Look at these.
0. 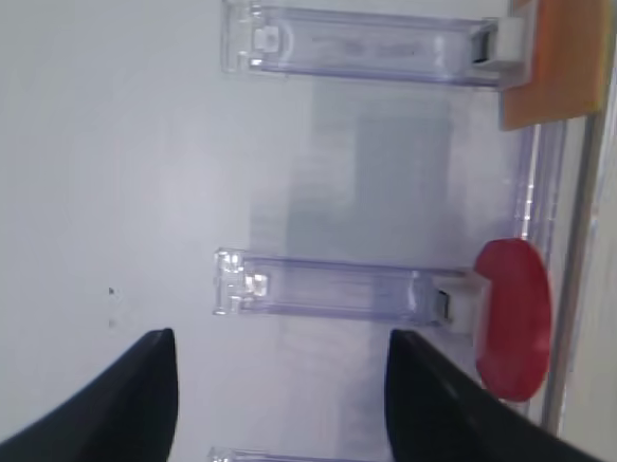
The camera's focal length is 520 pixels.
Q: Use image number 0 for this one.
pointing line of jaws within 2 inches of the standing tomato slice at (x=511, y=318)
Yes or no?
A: no
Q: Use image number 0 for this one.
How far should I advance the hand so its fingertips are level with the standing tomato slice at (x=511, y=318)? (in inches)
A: 4.2 inches.
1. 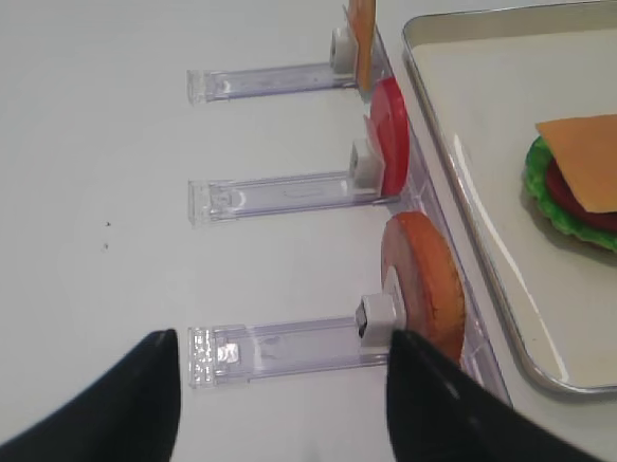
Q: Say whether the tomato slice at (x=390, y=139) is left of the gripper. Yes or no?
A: no
